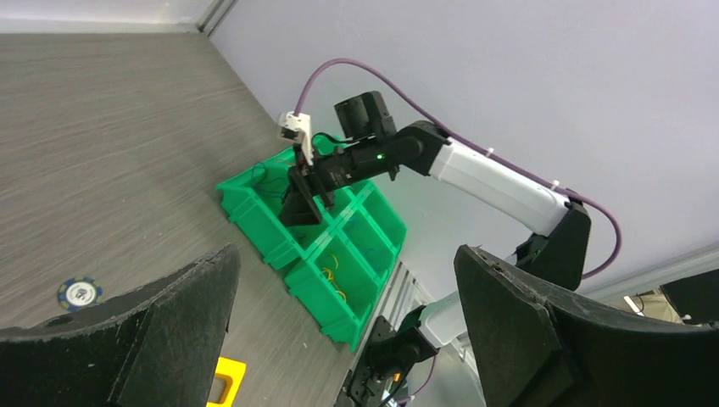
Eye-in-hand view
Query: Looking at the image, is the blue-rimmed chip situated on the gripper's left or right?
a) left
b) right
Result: a
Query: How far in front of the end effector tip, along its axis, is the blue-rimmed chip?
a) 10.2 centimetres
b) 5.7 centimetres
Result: a
